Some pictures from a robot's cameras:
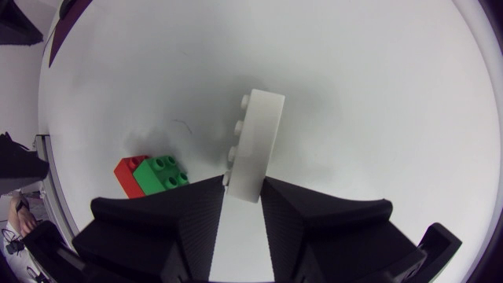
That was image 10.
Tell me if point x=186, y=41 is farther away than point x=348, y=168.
Yes.
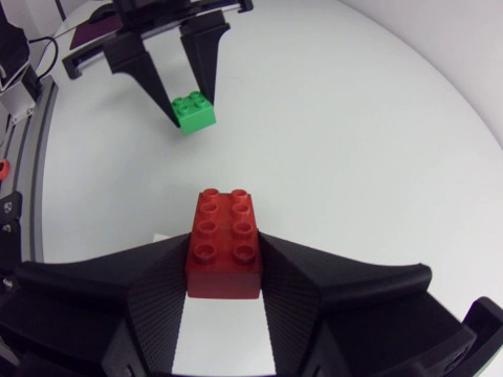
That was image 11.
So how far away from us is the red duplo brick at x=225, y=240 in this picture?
4.2in.
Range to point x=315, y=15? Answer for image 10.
4.7in.
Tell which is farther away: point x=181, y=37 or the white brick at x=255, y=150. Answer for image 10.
Point x=181, y=37.
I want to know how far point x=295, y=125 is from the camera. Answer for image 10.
4.8in.
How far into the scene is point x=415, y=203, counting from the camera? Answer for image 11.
9.6in.
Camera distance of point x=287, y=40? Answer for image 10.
4.9in.
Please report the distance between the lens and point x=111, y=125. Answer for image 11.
10.9in.
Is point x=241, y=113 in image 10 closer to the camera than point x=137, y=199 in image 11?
Yes.
